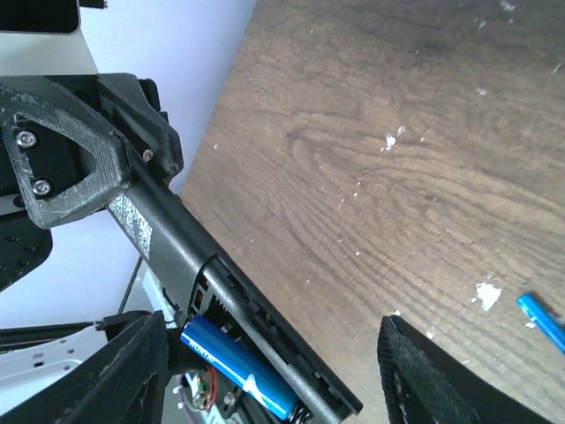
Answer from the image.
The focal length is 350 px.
Need to know how long the blue battery at [256, 377] is before moving on.
=> 1.5 inches.
